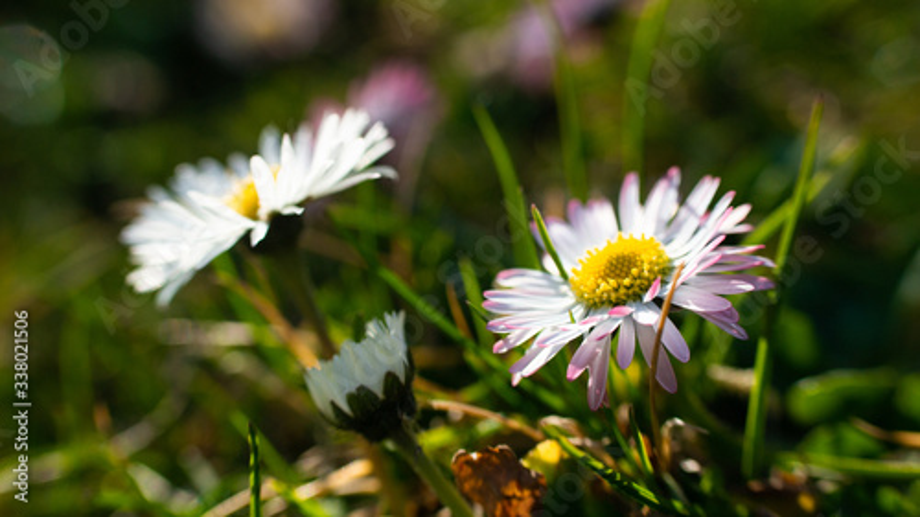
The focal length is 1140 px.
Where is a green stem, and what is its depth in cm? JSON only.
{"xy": [306, 298], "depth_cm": 10.6}
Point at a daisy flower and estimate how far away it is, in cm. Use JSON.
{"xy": [626, 282], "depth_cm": 9.0}
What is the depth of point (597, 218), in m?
0.103
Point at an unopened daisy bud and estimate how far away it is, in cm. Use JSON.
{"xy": [368, 381], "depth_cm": 8.7}
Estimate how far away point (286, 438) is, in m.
0.133
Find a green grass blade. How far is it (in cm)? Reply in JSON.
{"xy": [771, 313], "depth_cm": 9.3}
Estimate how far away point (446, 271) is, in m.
0.130
